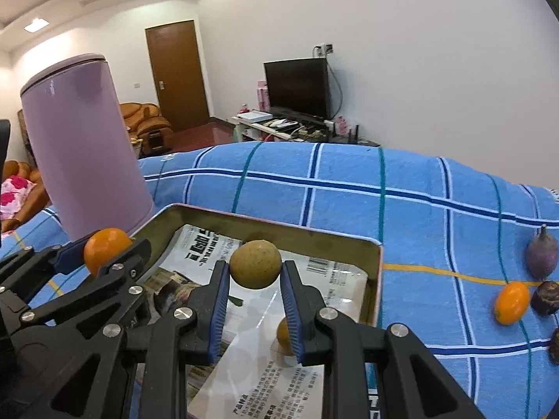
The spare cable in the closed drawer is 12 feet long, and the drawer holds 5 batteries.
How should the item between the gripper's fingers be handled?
Gently, without squeezing hard
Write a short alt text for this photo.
A black gripper holds a round fruit above a newspaper-lined tray in a living room.
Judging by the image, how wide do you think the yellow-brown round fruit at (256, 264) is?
Approx. 2.6 cm
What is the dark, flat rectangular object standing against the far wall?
A television or monitor
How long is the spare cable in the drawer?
The spare cable is 12 feet long.
